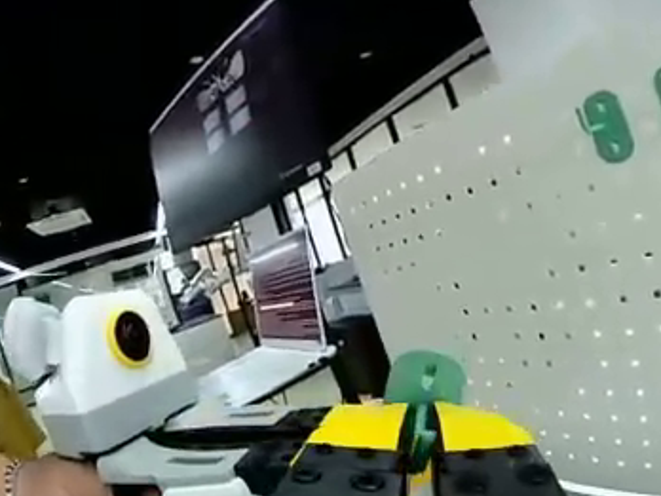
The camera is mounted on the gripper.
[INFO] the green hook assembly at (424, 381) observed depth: 12.1 cm.
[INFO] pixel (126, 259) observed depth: 558.9 cm.
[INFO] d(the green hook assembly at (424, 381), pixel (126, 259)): 632.7 cm.
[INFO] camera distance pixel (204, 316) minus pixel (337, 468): 475.0 cm.
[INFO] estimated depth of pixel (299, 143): 64.5 cm.
